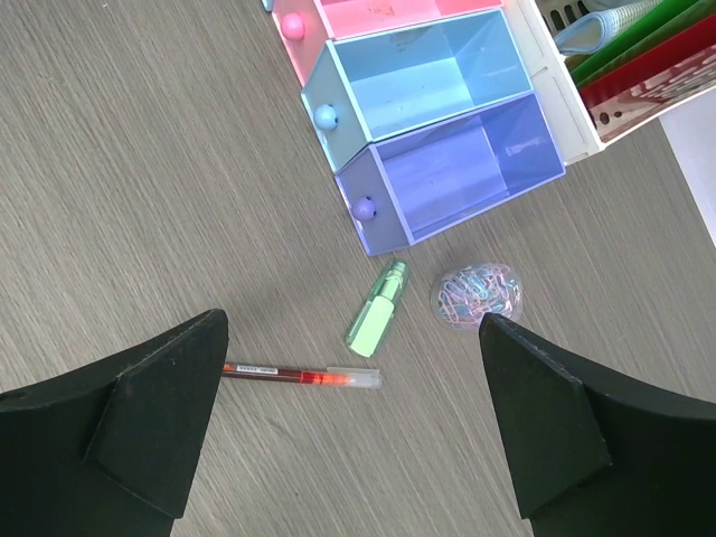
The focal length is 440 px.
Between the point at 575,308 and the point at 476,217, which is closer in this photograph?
the point at 476,217

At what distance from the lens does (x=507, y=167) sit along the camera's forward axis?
41.1cm

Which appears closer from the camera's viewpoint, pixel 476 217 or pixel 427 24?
pixel 427 24

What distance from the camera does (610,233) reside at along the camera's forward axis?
1.550ft

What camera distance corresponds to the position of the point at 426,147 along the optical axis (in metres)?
0.395

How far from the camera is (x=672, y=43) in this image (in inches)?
11.40

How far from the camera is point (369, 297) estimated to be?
0.361m

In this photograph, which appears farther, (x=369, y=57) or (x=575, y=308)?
(x=575, y=308)

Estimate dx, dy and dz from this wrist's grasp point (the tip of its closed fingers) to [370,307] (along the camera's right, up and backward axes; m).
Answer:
(0.012, -0.013, -0.201)

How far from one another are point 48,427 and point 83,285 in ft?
0.878

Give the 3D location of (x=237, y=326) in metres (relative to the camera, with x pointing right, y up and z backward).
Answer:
(-0.090, -0.043, -0.325)

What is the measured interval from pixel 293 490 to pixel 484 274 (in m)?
0.222

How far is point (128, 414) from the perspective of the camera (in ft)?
0.283

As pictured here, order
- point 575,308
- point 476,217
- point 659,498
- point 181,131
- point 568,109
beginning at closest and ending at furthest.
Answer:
1. point 659,498
2. point 181,131
3. point 568,109
4. point 476,217
5. point 575,308

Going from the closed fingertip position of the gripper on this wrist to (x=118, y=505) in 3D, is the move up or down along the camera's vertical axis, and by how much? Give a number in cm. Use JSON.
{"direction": "down", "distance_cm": 2.8}

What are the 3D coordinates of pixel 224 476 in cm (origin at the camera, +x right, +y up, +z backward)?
(-9.6, -14.8, -30.9)

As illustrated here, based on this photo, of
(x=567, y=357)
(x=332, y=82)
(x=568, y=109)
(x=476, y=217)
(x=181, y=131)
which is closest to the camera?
(x=567, y=357)

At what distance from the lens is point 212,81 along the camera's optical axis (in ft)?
1.113

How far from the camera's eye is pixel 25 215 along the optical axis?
0.937 feet

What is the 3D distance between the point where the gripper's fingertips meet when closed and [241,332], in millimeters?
198

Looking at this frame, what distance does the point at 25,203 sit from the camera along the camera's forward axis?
286 mm

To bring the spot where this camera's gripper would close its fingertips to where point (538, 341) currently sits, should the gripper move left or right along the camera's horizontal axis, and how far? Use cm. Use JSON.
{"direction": "right", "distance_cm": 4.9}

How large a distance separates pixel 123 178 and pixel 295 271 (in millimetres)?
140

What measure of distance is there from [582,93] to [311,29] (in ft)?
0.749

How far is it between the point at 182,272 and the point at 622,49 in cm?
36.8

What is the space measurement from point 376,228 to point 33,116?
0.249 meters

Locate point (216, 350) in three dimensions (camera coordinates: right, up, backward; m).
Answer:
(-0.046, -0.026, -0.139)
